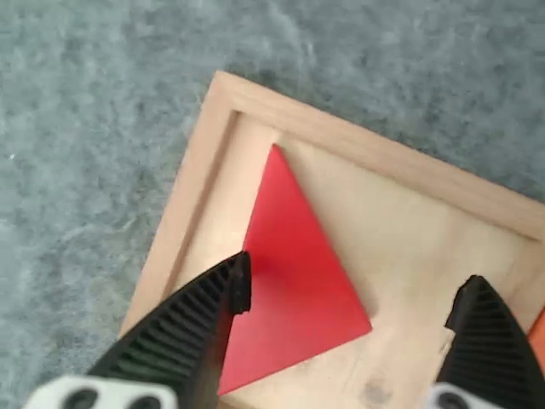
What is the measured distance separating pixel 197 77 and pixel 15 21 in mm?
70

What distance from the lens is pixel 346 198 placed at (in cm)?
12.9

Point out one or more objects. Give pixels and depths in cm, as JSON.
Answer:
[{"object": "red triangle", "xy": [289, 290], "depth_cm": 12.6}, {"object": "square wooden tray", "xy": [197, 192], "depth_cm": 13.0}]

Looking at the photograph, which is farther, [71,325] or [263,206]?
[71,325]

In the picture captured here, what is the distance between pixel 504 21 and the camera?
0.117 metres

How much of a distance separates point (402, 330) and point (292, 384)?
0.044m

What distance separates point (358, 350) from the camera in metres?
0.136

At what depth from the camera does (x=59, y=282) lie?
0.150 meters

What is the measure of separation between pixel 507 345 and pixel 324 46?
0.319 ft

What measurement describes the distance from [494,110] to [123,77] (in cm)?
12.3

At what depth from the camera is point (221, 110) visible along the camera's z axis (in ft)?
0.409

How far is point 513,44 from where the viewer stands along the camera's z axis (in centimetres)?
11.8

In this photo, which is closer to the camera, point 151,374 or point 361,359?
point 151,374

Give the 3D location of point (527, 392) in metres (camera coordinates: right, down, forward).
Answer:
(0.051, 0.038, 0.076)

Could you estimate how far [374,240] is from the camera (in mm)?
130

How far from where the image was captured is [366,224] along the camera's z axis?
0.129 meters

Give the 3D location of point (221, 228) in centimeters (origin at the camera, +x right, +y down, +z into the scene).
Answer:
(-1.6, 1.0, 13.7)

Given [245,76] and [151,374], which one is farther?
[245,76]
